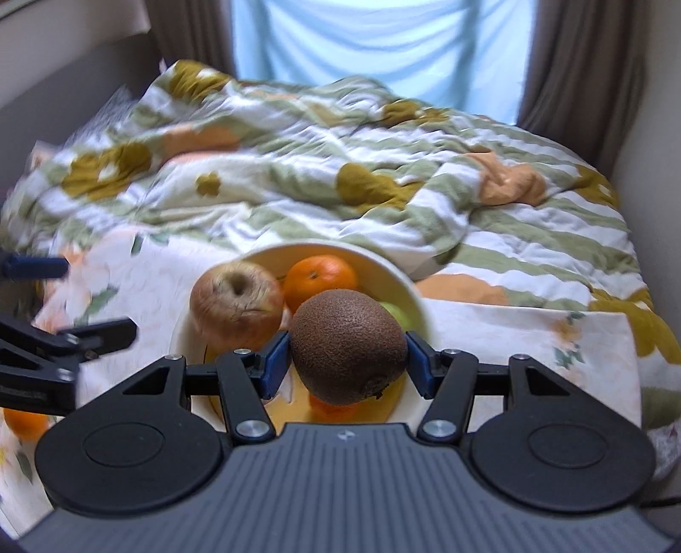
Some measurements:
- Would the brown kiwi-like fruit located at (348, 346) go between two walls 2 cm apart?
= No.
